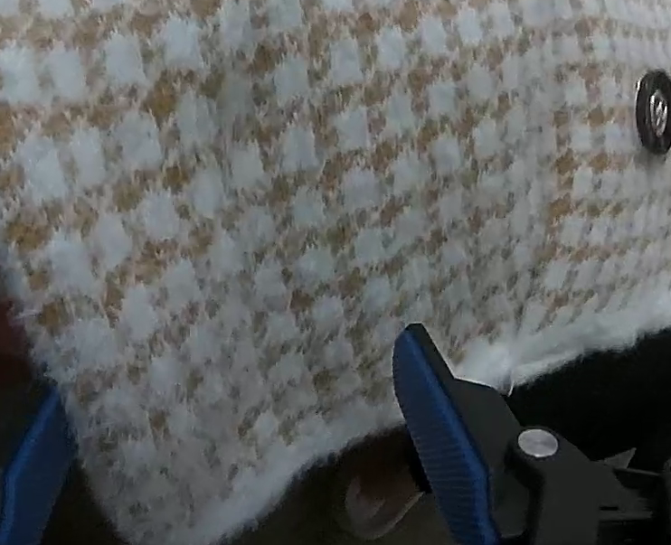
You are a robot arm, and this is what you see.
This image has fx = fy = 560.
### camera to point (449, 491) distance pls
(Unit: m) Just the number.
0.073

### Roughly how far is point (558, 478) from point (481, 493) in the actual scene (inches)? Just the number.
0.4

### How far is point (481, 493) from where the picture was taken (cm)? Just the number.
6.3

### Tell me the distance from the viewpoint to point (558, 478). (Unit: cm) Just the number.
6.1

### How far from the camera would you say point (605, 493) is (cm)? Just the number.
5.9

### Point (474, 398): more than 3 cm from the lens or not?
yes

